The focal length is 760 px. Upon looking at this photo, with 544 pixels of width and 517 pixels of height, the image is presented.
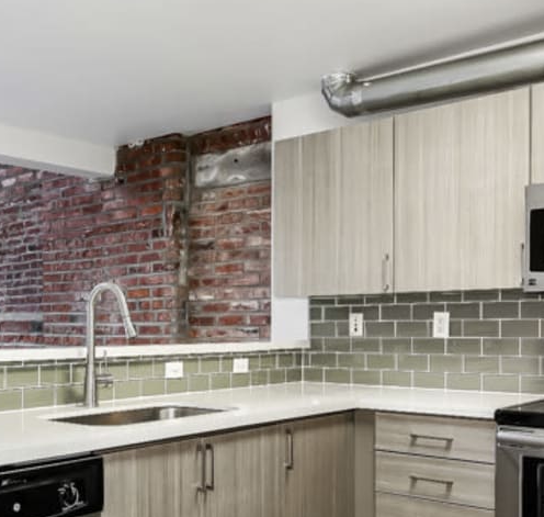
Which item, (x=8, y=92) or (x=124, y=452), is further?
(x=8, y=92)

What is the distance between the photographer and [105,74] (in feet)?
12.6

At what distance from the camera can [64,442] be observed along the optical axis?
196cm

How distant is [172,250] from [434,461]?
2.54 m

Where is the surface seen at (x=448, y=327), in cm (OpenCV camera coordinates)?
(80, 32, 341)

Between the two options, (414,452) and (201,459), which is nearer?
(201,459)

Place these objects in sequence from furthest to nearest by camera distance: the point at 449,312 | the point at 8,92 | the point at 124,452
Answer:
the point at 8,92, the point at 449,312, the point at 124,452

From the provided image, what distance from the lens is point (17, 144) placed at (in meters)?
4.89

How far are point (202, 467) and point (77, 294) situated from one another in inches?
131

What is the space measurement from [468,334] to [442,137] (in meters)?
0.86

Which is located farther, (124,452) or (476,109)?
(476,109)

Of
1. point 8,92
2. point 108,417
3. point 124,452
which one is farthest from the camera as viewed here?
point 8,92

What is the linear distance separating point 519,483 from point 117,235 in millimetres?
3414

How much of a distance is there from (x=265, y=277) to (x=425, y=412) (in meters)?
1.80

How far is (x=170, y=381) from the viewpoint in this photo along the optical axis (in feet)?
10.1

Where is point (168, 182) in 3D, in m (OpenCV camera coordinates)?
(-0.67, -0.48, 4.95)

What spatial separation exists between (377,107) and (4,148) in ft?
8.26

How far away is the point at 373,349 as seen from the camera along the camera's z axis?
3.68 metres

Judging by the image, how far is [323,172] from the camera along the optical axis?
3.55 meters

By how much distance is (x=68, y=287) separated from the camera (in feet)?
18.1

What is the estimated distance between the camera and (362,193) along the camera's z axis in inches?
134

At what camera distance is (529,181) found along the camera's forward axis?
2913 millimetres

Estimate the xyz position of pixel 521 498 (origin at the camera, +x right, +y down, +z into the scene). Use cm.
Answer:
(85, 81, 250)
